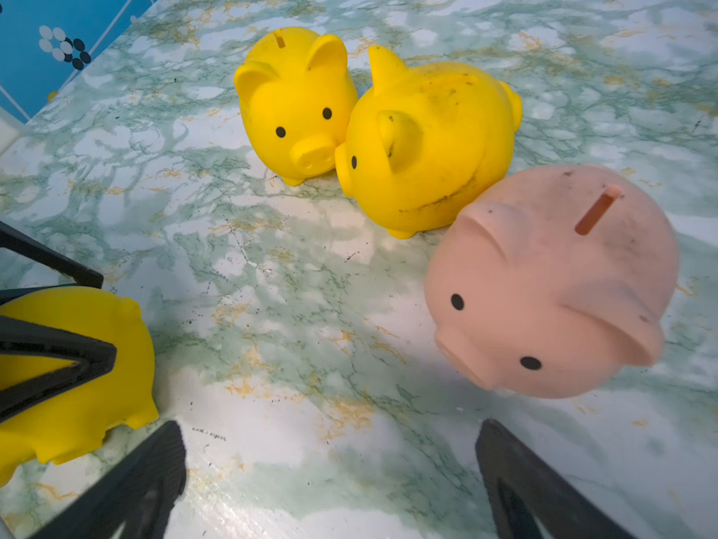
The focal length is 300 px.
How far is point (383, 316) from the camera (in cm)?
22.7
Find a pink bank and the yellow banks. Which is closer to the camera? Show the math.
Pink bank: pixel (552, 281), depth ≈ 12.1 cm
Yellow banks: pixel (294, 103), depth ≈ 21.7 cm
Compare the depths: 12.1 < 21.7
Closer: pink bank
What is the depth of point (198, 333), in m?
0.25
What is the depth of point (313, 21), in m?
0.42
